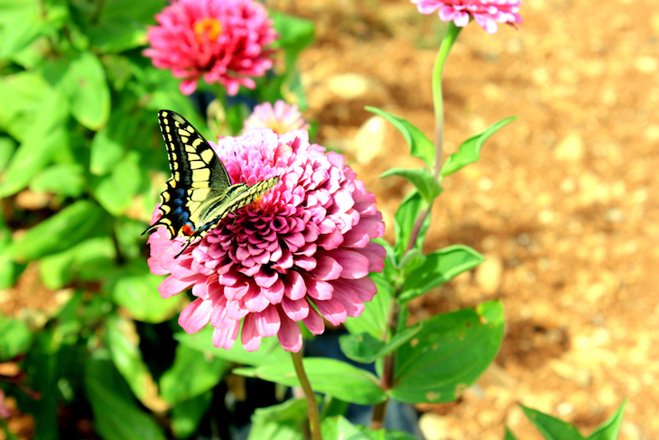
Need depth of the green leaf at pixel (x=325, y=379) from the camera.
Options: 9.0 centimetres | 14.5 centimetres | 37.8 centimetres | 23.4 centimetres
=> 37.8 centimetres
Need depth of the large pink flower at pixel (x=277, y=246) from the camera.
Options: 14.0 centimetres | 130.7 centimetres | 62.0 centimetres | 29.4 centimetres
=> 29.4 centimetres
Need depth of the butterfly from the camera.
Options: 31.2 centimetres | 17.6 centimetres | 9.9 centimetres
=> 31.2 centimetres
